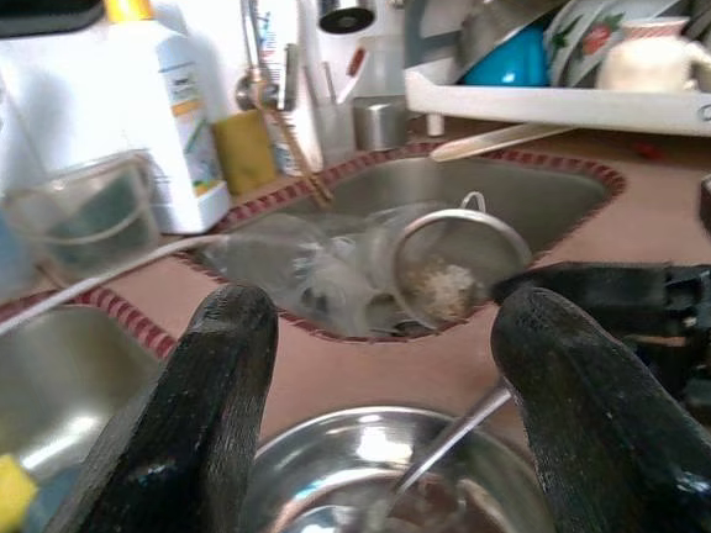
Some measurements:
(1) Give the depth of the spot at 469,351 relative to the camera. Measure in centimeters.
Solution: 31 cm, roughly.
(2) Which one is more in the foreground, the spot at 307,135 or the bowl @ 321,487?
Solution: The closer one is the bowl @ 321,487.
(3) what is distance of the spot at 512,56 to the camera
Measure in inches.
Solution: Depth: 27 in.
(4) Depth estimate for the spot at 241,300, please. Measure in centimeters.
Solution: The depth is 10 cm.
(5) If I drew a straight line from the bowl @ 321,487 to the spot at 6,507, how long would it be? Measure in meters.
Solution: That's roughly 0.35 m.
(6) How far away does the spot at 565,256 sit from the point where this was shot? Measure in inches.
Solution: That's 16 in.
